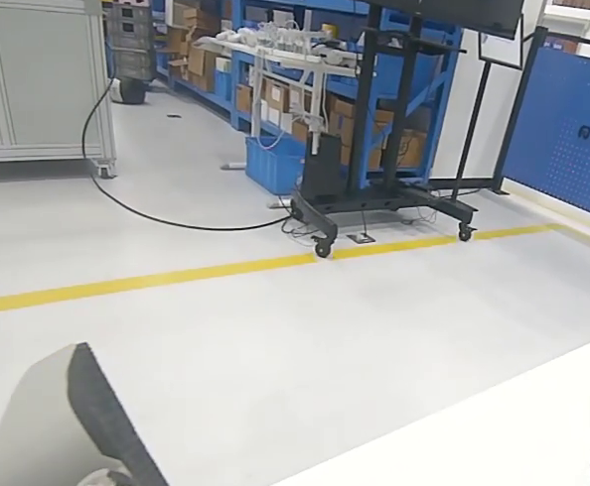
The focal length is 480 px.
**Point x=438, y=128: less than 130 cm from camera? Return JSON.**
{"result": false}

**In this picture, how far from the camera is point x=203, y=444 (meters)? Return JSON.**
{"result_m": 1.178}

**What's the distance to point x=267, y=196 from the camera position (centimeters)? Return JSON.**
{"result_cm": 302.8}

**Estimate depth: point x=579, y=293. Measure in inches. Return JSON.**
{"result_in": 87.3}

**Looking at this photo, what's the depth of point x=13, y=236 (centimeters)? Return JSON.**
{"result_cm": 219.3}

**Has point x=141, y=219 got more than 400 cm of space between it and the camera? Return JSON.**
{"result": false}

